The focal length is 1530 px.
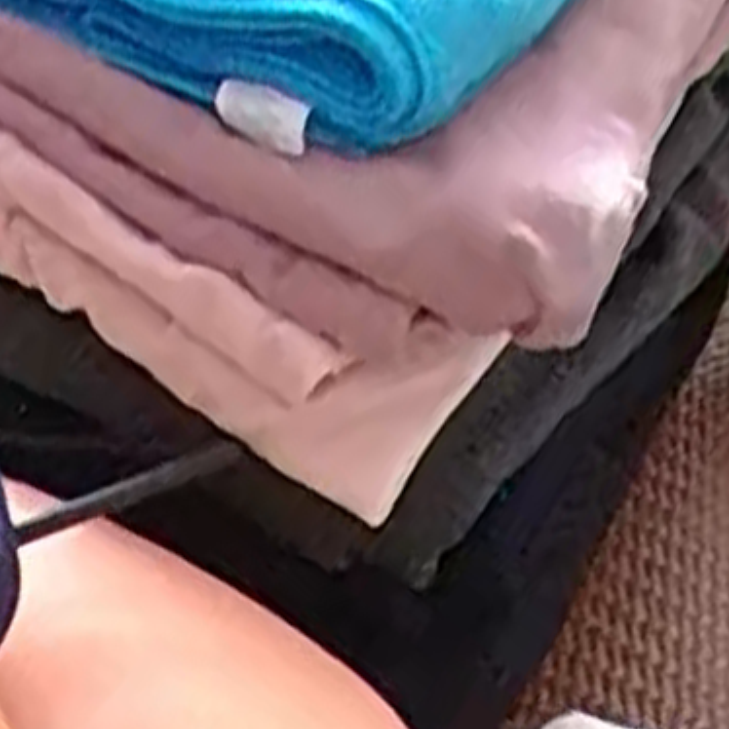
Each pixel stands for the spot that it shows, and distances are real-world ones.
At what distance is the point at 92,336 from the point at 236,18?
0.083 metres

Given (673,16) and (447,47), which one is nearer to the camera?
(447,47)

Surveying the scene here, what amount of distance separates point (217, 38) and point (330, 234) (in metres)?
0.055

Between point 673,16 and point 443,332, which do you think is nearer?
point 443,332

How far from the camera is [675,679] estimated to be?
0.458 m

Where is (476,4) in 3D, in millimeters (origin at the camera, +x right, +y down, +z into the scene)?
(24, -78, 345)

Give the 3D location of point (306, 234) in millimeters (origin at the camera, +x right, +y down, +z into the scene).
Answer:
(-13, -28, 340)

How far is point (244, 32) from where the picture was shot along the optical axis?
34.9 centimetres

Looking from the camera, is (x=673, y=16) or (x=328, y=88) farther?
(x=673, y=16)

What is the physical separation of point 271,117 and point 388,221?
0.118ft

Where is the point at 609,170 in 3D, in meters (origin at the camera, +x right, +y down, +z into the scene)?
(0.052, -0.041, 0.336)

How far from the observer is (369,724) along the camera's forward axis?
326 mm

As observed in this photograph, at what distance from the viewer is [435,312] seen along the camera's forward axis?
1.105ft

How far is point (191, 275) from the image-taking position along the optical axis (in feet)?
1.149

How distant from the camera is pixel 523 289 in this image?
320 millimetres

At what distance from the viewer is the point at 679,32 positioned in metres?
0.375

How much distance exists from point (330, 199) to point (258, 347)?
0.037 metres

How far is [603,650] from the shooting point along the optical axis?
1.522 feet

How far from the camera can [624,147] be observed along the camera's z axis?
0.348m

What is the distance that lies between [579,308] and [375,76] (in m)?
0.067

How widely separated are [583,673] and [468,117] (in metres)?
0.191
